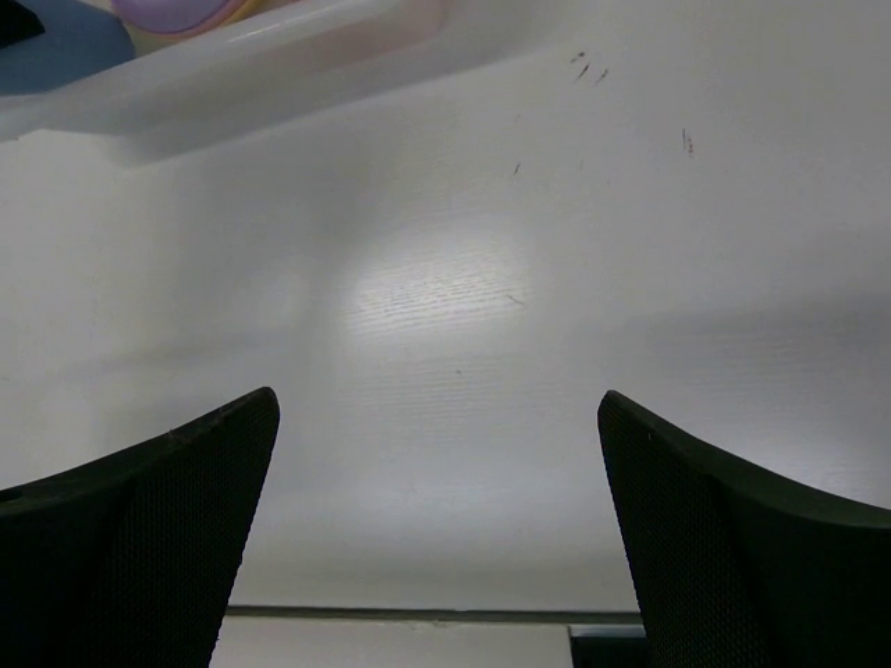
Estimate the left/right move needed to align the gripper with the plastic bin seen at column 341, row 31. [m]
0.06 meters left, roughly.
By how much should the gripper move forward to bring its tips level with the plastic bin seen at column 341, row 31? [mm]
257 millimeters more.
